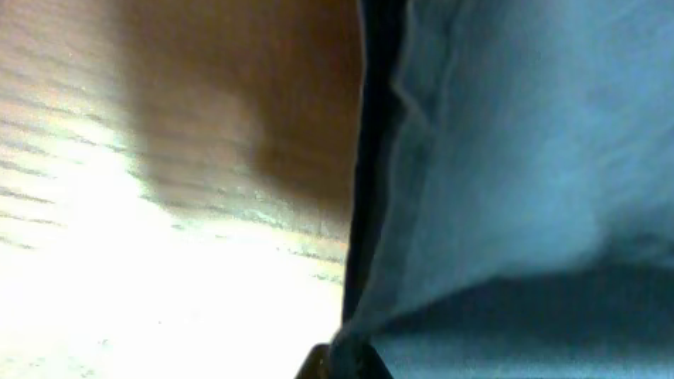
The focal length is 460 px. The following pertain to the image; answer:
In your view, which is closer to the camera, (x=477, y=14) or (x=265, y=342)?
(x=477, y=14)

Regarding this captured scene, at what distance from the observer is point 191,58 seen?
12.7cm

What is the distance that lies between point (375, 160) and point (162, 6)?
0.244ft

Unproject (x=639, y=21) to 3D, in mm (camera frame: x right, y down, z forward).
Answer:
(95, -52, 143)

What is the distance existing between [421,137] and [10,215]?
0.399ft

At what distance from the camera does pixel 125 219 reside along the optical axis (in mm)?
136

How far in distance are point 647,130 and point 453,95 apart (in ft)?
0.241

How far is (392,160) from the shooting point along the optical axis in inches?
5.82

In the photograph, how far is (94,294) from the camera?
0.140m

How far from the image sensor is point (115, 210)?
0.134 m

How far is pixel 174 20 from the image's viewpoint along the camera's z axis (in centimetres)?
12.4

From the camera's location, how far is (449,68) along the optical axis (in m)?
0.139

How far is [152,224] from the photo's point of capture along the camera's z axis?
0.453ft

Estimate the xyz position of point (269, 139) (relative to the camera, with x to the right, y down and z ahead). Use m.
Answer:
(-0.020, -0.015, 0.139)

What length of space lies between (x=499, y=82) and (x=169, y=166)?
0.334 feet

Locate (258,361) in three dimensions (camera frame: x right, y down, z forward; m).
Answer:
(-0.028, 0.061, 0.162)

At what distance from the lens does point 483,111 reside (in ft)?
0.471

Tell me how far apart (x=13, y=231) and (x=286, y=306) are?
8.4cm

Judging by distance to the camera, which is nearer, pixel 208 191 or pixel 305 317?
pixel 208 191

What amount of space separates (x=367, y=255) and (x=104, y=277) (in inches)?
3.24
